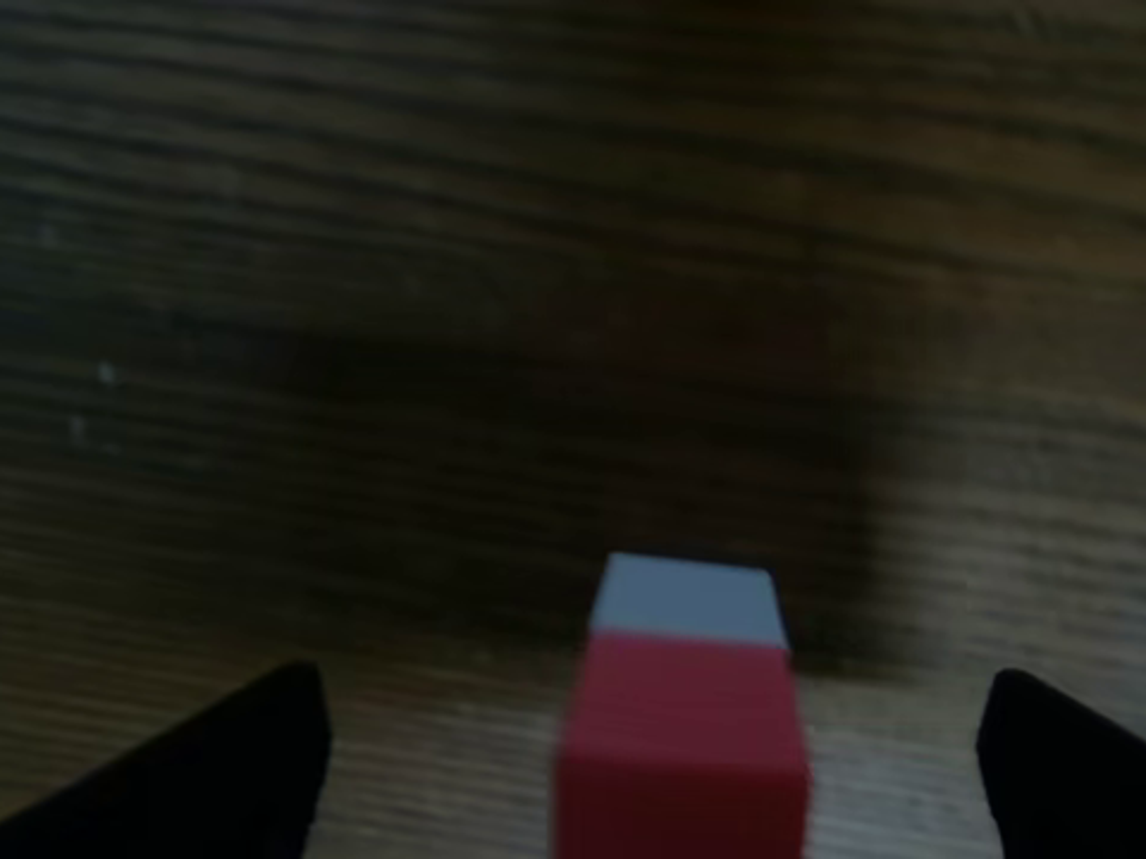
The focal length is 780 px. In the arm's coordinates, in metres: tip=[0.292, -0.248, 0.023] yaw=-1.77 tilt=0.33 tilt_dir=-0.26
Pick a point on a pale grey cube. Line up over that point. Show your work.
Pale grey cube: at (691, 602)
Where the gripper would land: (646, 717)
Error right in the picture: about 0.006 m
Error up in the picture: about 0.009 m
Picture right, in the arm's axes = (cos(yaw), sin(yaw)) = (cos(-1.77), sin(-1.77)) = (-0.198, -0.980)
Picture up, in the arm's axes = (-sin(yaw), cos(yaw)) = (0.980, -0.198)
Move = error right * picture right + error up * picture up = 0.006 * (-0.198, -0.980) + 0.009 * (0.980, -0.198) = (0.008, -0.008) m
Goal = tip + move = (0.292, -0.248) + (0.008, -0.008) = (0.300, -0.256) m
Distance to move = sqrt(0.008^2 + (-0.008)^2) = 0.011 m
Already lined up (within 0.02 m)? 0.011 < 0.02, so yes
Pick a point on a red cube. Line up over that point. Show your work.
Red cube: at (684, 759)
Where the gripper would land: (646, 717)
Error right in the picture: about 0.004 m
Error up in the picture: about 0.009 m, ignoring height (the point only appears below the landing spot because of the viewpoint)
Picture right, in the arm's axes = (cos(yaw), sin(yaw)) = (cos(-1.77), sin(-1.77)) = (-0.198, -0.980)
Picture up, in the arm's axes = (-sin(yaw), cos(yaw)) = (0.980, -0.198)
Move = error right * picture right + error up * picture up = 0.004 * (-0.198, -0.980) + 0.009 * (0.980, -0.198) = (0.008, -0.006) m
Goal = tip + move = (0.292, -0.248) + (0.008, -0.006) = (0.300, -0.254) m
Distance to move = sqrt(0.008^2 + (-0.006)^2) = 0.010 m
Already lined up (within 0.02 m)? 0.010 < 0.02, so yes
